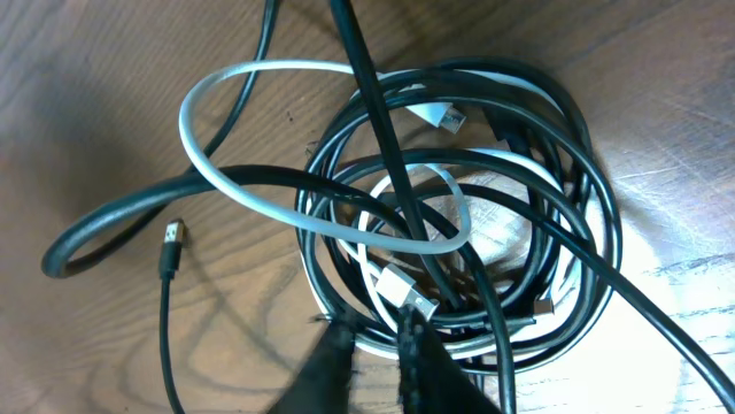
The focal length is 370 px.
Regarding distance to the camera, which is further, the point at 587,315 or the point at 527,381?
the point at 527,381

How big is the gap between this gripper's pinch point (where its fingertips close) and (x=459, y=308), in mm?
62

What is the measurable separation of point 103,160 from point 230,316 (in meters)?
0.134

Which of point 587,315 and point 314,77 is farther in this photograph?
point 314,77

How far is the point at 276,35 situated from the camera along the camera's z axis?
0.162m

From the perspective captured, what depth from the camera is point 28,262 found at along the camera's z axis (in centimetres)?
35.1

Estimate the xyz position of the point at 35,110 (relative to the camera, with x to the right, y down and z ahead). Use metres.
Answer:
(-0.236, -0.068, 0.265)

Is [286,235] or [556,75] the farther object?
[286,235]

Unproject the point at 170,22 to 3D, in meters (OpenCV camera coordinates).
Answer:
(-0.097, -0.092, 0.186)

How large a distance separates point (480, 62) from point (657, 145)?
0.062m

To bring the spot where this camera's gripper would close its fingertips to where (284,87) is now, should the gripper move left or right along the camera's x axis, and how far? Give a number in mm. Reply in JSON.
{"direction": "left", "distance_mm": 36}

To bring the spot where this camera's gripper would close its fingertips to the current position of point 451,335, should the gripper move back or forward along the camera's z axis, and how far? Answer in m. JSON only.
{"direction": "forward", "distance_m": 0.056}

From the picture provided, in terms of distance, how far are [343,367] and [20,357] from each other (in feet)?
1.897

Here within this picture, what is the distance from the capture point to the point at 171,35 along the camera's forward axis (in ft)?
0.616

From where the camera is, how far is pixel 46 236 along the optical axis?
0.317 metres

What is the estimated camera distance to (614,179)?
12.5 cm

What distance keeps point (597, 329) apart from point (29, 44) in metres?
0.360

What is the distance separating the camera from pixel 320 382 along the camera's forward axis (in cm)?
6.0

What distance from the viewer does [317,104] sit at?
0.164m

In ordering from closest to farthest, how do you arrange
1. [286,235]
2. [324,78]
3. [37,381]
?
[324,78]
[286,235]
[37,381]

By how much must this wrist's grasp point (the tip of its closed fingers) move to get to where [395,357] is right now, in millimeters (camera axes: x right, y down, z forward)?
(13, 29, 62)

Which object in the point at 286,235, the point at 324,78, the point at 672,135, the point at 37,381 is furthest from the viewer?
the point at 37,381

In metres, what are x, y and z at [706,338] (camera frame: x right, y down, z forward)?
(0.119, 0.046, 0.128)

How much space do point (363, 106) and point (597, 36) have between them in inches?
3.04

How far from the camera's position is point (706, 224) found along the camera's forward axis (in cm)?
11.8

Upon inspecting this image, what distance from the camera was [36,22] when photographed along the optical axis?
23.2cm

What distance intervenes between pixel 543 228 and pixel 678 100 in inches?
2.13
